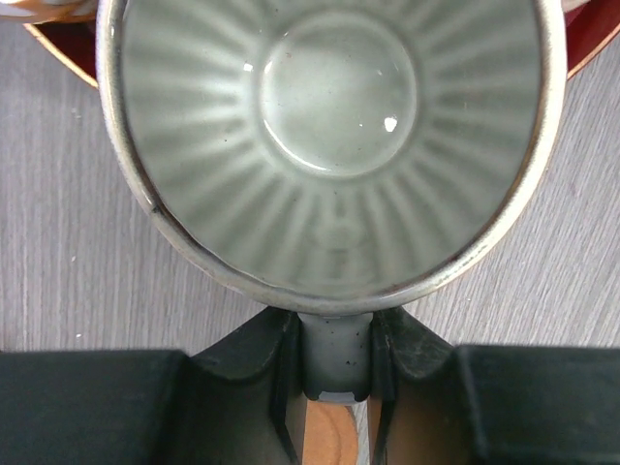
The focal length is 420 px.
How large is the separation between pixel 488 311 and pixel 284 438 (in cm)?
16.7

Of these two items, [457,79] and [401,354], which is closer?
[401,354]

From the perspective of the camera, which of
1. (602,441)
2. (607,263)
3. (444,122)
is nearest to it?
(602,441)

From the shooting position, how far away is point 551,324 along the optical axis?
22.2 centimetres

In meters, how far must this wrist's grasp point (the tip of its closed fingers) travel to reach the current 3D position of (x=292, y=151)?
0.050

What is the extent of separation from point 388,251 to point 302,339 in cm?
3.1

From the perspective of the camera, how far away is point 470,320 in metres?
0.223

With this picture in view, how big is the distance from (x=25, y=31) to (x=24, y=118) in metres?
0.038

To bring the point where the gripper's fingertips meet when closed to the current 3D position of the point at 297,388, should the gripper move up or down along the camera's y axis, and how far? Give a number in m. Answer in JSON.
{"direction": "down", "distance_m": 0.023}

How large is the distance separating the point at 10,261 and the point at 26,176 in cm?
4.6

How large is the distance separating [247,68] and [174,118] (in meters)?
0.041

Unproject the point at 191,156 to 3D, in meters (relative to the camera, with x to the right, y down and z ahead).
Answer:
(-0.029, -0.019, 0.105)

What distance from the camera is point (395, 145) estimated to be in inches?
5.49

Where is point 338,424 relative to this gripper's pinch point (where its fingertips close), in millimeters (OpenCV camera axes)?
(7, 89, 85)

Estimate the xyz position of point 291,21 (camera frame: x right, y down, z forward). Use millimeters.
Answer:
(-6, -68, 136)

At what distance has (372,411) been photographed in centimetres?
11.1

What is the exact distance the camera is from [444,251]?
0.096 meters

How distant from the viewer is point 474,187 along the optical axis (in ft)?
0.330

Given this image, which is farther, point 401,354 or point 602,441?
point 401,354

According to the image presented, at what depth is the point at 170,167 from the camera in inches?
3.81

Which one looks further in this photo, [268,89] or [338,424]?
[338,424]

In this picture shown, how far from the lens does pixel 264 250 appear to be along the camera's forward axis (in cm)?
10.5

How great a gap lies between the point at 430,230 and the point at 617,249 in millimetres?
168

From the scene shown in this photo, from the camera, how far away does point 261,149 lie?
0.443ft

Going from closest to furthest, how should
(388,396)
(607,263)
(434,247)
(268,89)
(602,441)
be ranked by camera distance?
1. (602,441)
2. (388,396)
3. (434,247)
4. (268,89)
5. (607,263)

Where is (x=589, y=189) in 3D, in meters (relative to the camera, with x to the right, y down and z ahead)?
(0.142, -0.022, 0.201)

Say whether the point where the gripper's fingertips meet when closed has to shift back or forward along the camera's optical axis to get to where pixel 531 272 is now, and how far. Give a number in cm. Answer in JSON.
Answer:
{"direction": "forward", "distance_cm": 6.5}
